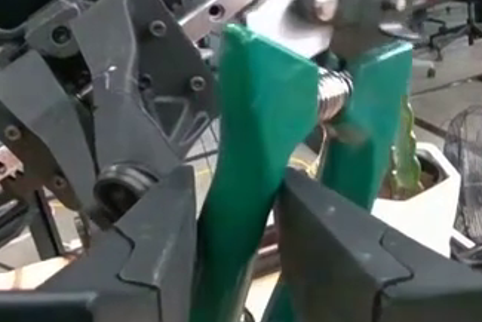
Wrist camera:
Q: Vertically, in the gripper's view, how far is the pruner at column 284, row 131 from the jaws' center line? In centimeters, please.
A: 1.6 centimetres up
